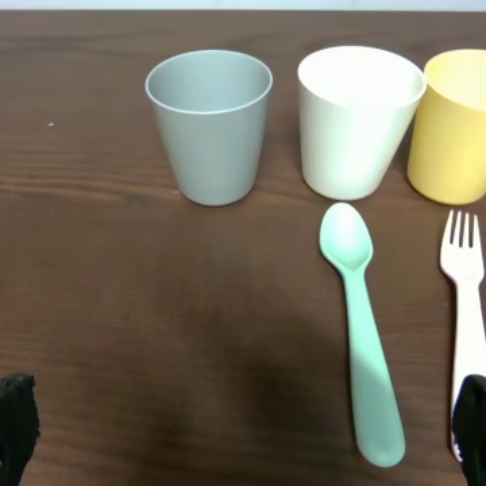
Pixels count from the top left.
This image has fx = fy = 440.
Input: For someone facing the lens head-on, which arm, right or left, could reach the white cup at (361, 81) without crossing their body?
Output: left
Input: Which side edge of the image is the grey cup at (207, 85) not nearer to than the green spoon at (346, 238), left or right?
Output: right
Input: Turned a quarter turn counterclockwise, would the white cup at (361, 81) sit above the grey cup at (207, 85) in the picture?
Output: yes
Input: Trimming the image upward from its lower edge, which of the white cup at (361, 81) or the green spoon at (346, 238) is the last to be trimmed off?
Output: the white cup
Input: The arm nudges the white fork at (462, 267) directly toward the green spoon at (346, 238). In which image direction does the white fork at (462, 267) move, left or right?
Output: left
Input: If you read the image row by row starting at the top edge, which of the grey cup at (207, 85) or the white fork at (462, 267) comes up first?
Output: the grey cup
